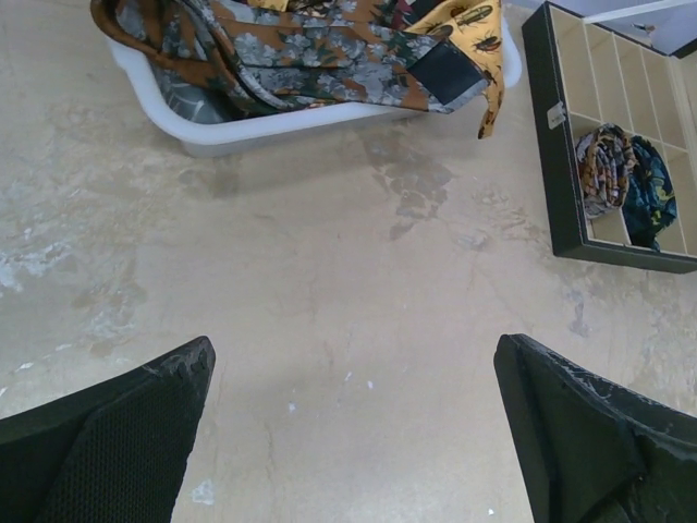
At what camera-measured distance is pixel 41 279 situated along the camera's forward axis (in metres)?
0.343

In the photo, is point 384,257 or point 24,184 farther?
point 384,257

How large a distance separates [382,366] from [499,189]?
0.253 meters

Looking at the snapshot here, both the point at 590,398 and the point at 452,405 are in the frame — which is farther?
the point at 452,405

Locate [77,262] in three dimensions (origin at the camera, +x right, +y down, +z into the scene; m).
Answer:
(-0.195, 0.000, 0.354)

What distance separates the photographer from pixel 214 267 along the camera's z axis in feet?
1.272

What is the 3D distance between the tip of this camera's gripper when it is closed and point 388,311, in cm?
28.8

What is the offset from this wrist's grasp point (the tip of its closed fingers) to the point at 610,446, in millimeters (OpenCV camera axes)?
(43, 8, -67)

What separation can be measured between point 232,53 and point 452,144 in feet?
0.987

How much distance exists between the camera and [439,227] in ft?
1.578

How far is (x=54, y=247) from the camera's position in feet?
1.153

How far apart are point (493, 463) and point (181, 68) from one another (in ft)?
1.379

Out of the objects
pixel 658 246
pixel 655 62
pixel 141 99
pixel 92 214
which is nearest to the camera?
pixel 141 99

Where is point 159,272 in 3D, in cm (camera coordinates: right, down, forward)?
(-14.4, 0.9, 37.2)

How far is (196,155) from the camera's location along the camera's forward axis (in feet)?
1.321

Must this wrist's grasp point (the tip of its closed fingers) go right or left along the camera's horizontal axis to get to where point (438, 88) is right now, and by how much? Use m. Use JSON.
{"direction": "right", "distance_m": 0.065}

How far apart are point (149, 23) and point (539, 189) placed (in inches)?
17.30

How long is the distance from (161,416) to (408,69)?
328mm

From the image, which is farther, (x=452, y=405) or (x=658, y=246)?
(x=658, y=246)

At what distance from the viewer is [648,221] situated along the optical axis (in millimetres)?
523

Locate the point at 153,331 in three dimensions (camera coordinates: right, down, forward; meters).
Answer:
(-0.144, 0.052, 0.358)

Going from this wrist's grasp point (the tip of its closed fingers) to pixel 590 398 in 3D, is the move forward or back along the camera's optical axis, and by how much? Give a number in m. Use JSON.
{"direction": "back", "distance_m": 0.057}

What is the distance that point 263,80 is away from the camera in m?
0.350

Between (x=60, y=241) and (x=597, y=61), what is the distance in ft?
2.189

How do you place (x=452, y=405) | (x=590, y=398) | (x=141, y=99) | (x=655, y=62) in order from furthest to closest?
(x=655, y=62) → (x=452, y=405) → (x=141, y=99) → (x=590, y=398)

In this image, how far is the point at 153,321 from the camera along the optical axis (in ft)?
1.182

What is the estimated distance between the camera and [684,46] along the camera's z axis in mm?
654
